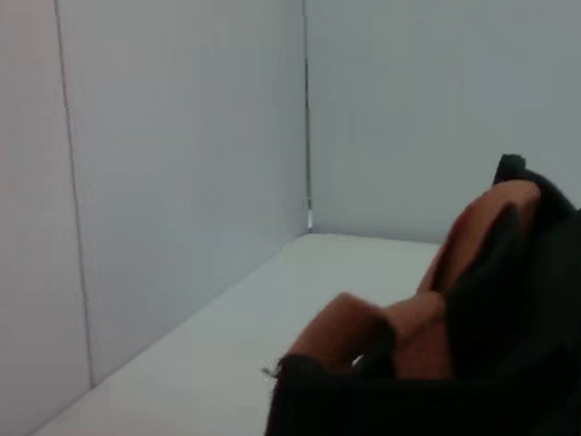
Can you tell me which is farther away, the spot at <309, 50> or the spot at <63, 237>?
The spot at <309, 50>.
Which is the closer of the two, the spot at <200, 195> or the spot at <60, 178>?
The spot at <60, 178>.
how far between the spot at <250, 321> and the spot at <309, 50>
Approximately 34.3 cm.
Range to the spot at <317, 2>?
Approximately 90.6 cm.
